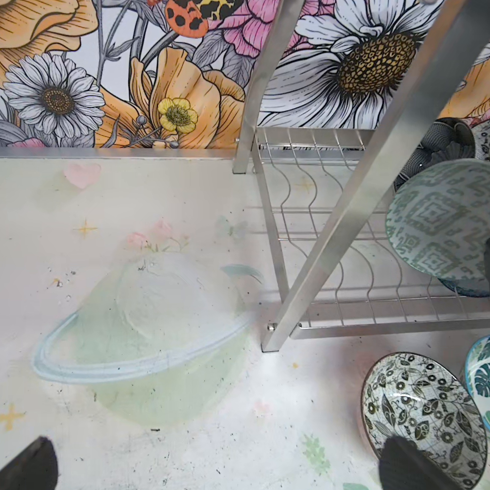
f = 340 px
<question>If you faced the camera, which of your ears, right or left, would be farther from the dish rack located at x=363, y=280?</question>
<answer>right</answer>
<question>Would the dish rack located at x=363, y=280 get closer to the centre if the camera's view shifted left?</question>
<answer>no</answer>
